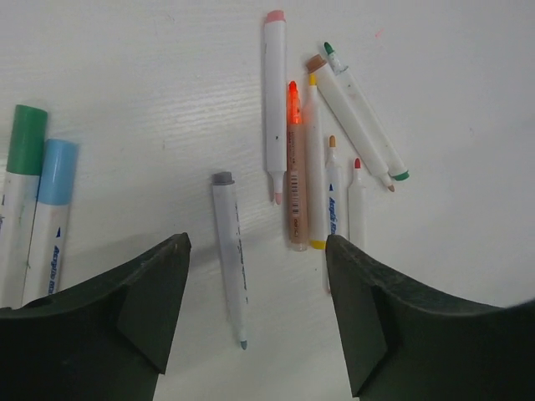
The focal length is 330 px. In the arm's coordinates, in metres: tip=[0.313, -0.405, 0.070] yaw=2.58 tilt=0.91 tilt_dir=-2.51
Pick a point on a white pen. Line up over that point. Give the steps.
White pen: pixel (223, 188)
Spot straight below the gripper: (225, 227)
Error right in the picture ≈ -0.002 m
Error up in the picture ≈ 0.024 m
Picture right, in the arm's axes = (cos(yaw), sin(yaw)) = (cos(2.58), sin(2.58)) = (-0.846, 0.533)
Picture up, in the arm's axes = (-sin(yaw), cos(yaw)) = (-0.533, -0.846)
Move = error right · picture right + error up · picture up = -0.002 · (-0.846, 0.533) + 0.024 · (-0.533, -0.846) = (-0.011, -0.021) m
Goal = tip + move = (0.313, -0.405) + (-0.011, -0.021) = (0.302, -0.426) m
Distance to move = √((-0.011)² + (-0.021)²) = 0.024 m
Lined up before moving (within 0.02 m)? 0.024 ≥ 0.02, so no
